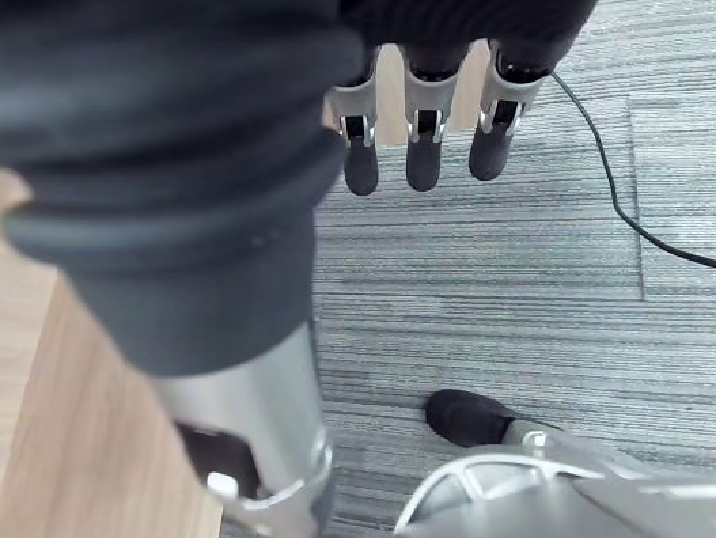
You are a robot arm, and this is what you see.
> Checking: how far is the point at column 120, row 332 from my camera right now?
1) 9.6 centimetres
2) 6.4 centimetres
2) 6.4 centimetres
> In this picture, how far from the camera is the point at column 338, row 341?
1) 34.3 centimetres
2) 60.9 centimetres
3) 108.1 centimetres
2) 60.9 centimetres
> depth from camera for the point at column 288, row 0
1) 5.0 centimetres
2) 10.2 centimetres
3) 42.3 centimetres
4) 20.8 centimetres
1) 5.0 centimetres
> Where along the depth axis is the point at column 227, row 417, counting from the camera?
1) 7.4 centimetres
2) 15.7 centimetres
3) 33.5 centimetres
1) 7.4 centimetres
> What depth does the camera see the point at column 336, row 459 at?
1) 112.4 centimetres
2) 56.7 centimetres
2) 56.7 centimetres
